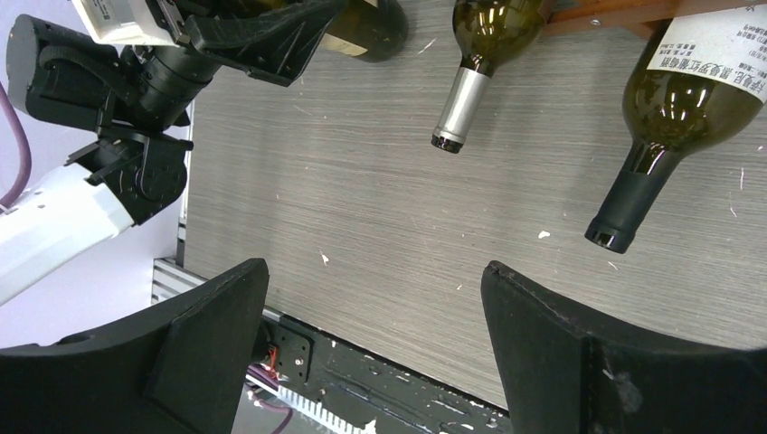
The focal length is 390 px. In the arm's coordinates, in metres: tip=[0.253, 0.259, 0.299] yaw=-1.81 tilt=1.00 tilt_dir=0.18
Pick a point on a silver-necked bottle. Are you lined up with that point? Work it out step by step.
Silver-necked bottle: pixel (463, 86)
Where the gripper would land if it went straight down: (528, 238)
Gap right in the image ≈ -0.032 m
Gap up in the image ≈ 0.129 m
Image right, in the arm's axes = (cos(yaw), sin(yaw)) = (cos(-1.81), sin(-1.81)) = (-0.237, -0.972)
Image up, in the arm's axes = (-sin(yaw), cos(yaw)) = (0.972, -0.237)
Move = gap right × image right + gap up × image up = -0.032 × (-0.237, -0.972) + 0.129 × (0.972, -0.237) = (0.133, 0.001) m
Target = tip + move = (0.253, 0.259) + (0.133, 0.001) = (0.386, 0.260) m
Length of the move = √(0.133² + 0.001²) = 0.133 m
Lined up (within 0.02 m)? 0.133 ≥ 0.02, so no
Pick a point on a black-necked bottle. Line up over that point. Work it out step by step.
Black-necked bottle: pixel (669, 99)
Where the gripper would land if it went straight down: (528, 238)
Gap right in the image ≈ 0.107 m
Gap up in the image ≈ 0.093 m
Image right, in the arm's axes = (cos(yaw), sin(yaw)) = (cos(-1.81), sin(-1.81)) = (-0.237, -0.972)
Image up, in the arm's axes = (-sin(yaw), cos(yaw)) = (0.972, -0.237)
Move = gap right × image right + gap up × image up = 0.107 × (-0.237, -0.972) + 0.093 × (0.972, -0.237) = (0.065, -0.126) m
Target = tip + move = (0.253, 0.259) + (0.065, -0.126) = (0.318, 0.133) m
Length of the move = √(0.065² + (-0.126)²) = 0.142 m
Lined up already (within 0.02 m)? 0.142 ≥ 0.02, so no
